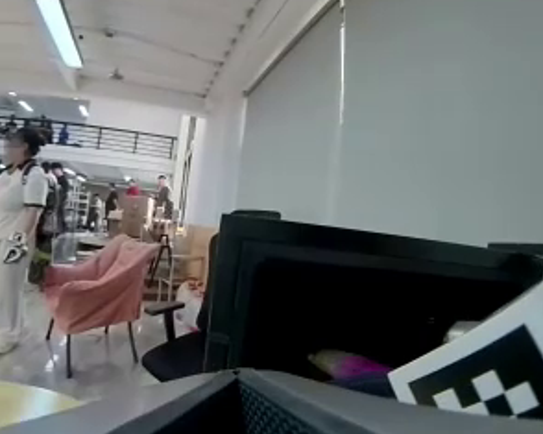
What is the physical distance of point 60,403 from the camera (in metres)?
0.32

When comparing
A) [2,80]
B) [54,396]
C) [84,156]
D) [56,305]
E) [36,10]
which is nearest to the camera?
[54,396]

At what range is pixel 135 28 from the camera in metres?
2.26

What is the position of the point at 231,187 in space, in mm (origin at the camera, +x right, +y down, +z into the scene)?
(-436, -333, 3081)

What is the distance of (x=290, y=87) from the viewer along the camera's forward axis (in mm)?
2070

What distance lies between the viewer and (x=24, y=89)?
106.74 inches

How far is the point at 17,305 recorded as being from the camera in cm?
143.3

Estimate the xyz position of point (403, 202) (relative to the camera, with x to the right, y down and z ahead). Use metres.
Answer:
(0.517, -0.061, 1.065)

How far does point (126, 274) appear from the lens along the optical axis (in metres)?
1.66

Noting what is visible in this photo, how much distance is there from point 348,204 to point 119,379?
1.70m

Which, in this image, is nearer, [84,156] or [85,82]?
[85,82]

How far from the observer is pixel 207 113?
3841mm

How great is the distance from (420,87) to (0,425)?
4.937ft

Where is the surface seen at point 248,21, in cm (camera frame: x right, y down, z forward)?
(-16.2, -177.4, 225.8)

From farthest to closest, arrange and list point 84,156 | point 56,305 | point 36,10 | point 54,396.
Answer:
point 84,156 > point 36,10 > point 56,305 > point 54,396

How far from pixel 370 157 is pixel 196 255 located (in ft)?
7.51

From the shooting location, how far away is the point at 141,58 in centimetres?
277.3

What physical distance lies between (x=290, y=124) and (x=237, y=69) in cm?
124.0

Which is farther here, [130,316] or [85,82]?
[85,82]

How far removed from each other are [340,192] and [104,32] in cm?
277.2

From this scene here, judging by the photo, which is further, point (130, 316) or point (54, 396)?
point (130, 316)

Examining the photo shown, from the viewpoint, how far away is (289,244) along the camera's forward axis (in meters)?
0.24

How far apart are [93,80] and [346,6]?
128.77 inches
